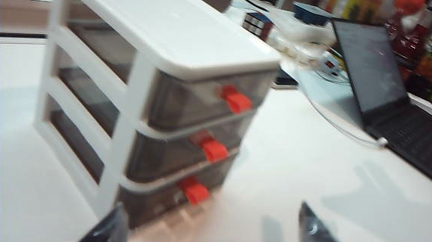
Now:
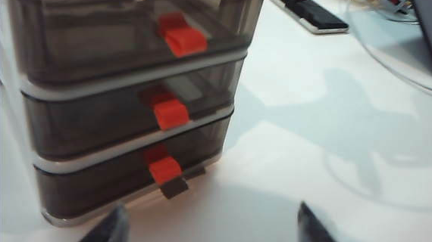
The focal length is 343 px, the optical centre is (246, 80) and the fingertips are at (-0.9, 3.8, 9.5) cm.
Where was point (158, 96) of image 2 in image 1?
[206, 138]
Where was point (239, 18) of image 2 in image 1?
[254, 86]
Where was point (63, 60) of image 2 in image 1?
[173, 112]
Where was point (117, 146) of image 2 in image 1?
[174, 174]
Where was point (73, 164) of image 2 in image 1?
[148, 186]
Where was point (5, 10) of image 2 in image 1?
[147, 80]
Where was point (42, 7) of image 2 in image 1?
[175, 81]
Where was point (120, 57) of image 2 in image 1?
[200, 112]
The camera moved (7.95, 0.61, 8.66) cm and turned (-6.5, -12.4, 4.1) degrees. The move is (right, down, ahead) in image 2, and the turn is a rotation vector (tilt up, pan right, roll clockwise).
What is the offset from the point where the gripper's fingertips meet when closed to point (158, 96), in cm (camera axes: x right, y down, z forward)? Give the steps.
In image 1: (206, 138)
Lens distortion: small
With the camera's turn undone = (206, 138) rotated by (6.5, 12.4, -4.1) degrees = (283, 98)
Shift in x = 283 − 158 = 125 px
Pixels from centre = 283 − 246 = 37 px
Depth = (focal length × move right − pixels from centre × move ahead) / shift = (343 × 7.95 − 37 × 8.66) / 125 = (2726.85 − 320.42) / 125 = 2406.43 / 125 = 19.3 cm
Right of the camera = (x − centre x) × depth / focal length = (158 − 246) × 19.3 / 343 = -5.0 cm
Down from the camera = (y − centre y) × depth / focal length = (96 − 80) × 19.3 / 343 = 0.9 cm
From the fingertips = (right, down, depth) − fingertips = (-5.0, 0.9, 19.3) − (-0.9, 3.8, 9.5) = (-4.1, -2.9, 9.8) cm
Would closing now pinch that exact spot? no
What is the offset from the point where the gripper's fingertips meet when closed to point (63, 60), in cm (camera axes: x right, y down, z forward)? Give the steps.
In image 1: (173, 112)
Lens distortion: small
With the camera's turn undone = (173, 112) rotated by (6.5, 12.4, -4.1) degrees = (249, 75)
Shift in x = 249 − 63 = 186 px
Pixels from centre = 249 − 246 = 3 px
Depth = (focal length × move right − pixels from centre × move ahead) / shift = (343 × 7.95 − 3 × 8.66) / 186 = (2726.85 − 25.98) / 186 = 2700.87 / 186 = 14.5 cm
Right of the camera = (x − centre x) × depth / focal length = (63 − 246) × 14.5 / 343 = -7.7 cm
Down from the camera = (y − centre y) × depth / focal length = (60 − 80) × 14.5 / 343 = -0.8 cm
From the fingertips = (right, down, depth) − fingertips = (-7.7, -0.8, 14.5) − (-0.9, 3.8, 9.5) = (-6.8, -4.6, 5.0) cm
Would closing now pinch that exact spot? no
